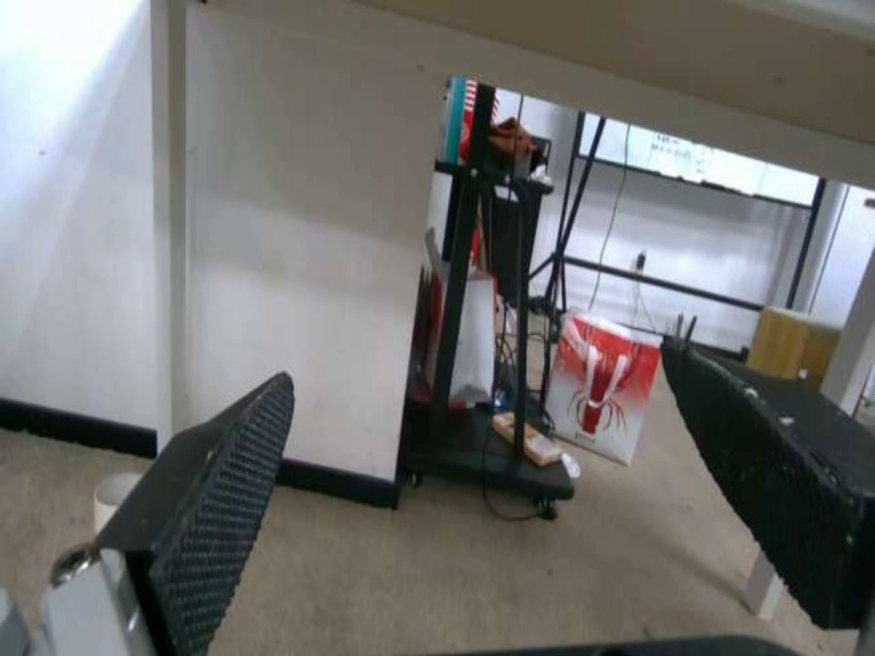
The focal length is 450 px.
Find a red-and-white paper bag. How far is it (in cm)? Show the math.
Position in the image: (605, 384)
Edges: (552, 372), (648, 400)
Size in the image = sqrt((648 - 552)^2 + (400 - 372)^2) = 100 px
True size ≈ 28.9 cm
Depth = focal length * true size / size in the image = 450 * 28.9 / 100 = 130.1 cm
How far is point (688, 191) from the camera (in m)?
2.862
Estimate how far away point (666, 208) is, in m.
2.886
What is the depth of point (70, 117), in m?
0.786
